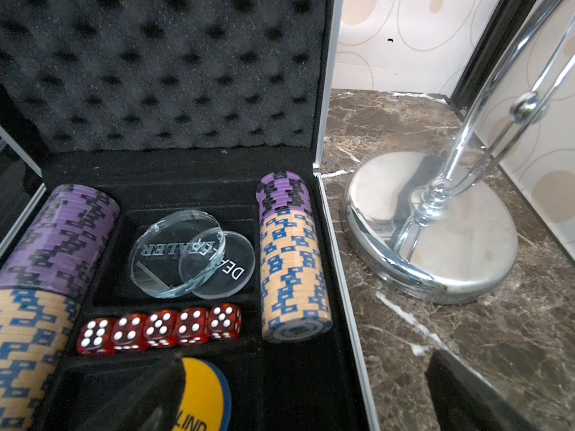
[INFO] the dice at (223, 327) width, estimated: 1.8 cm.
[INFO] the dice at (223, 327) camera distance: 14.4 cm.
